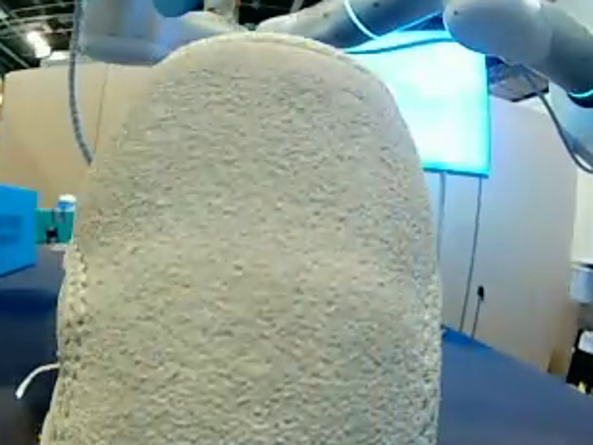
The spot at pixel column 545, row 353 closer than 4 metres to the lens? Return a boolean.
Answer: true
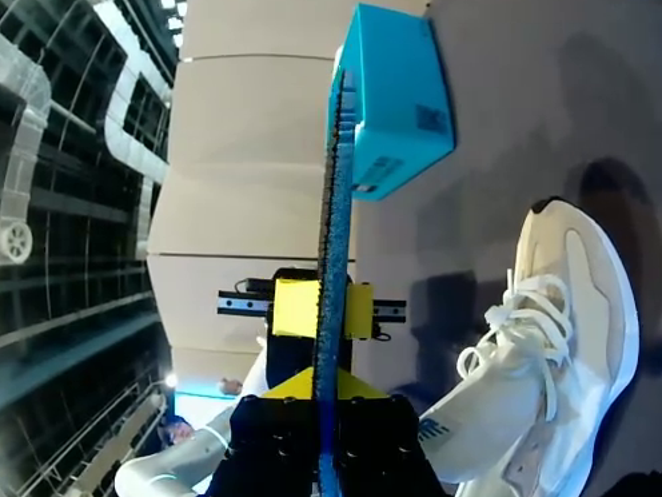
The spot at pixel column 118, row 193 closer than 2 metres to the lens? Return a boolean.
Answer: false
